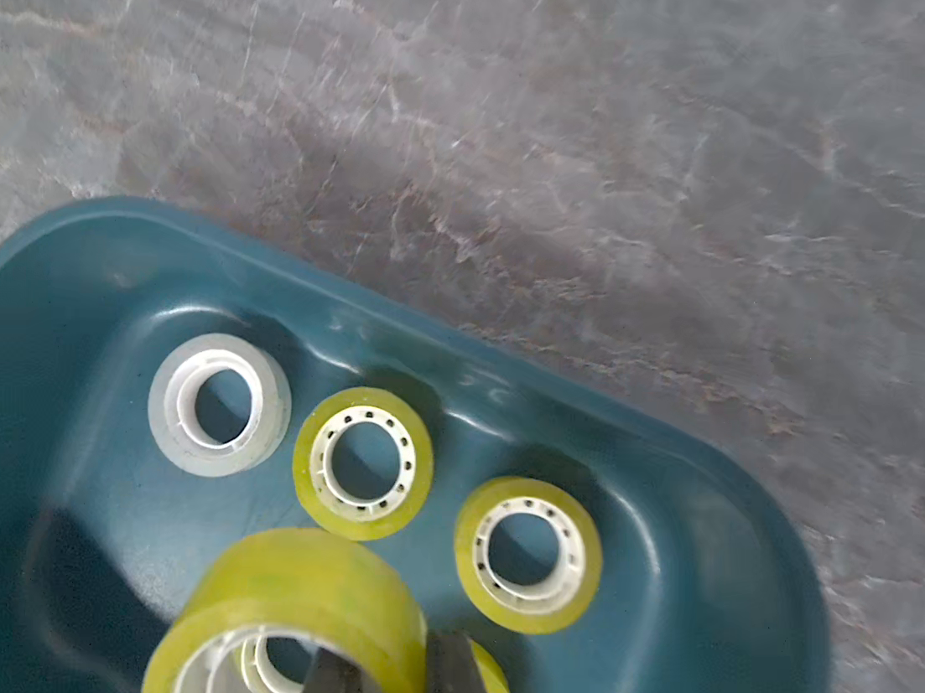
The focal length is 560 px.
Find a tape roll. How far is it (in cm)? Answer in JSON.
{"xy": [544, 605], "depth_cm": 18.6}
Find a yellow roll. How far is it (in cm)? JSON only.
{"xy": [360, 518], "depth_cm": 19.3}
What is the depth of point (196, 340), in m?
0.20
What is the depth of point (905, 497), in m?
0.20
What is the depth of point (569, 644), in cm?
19.8
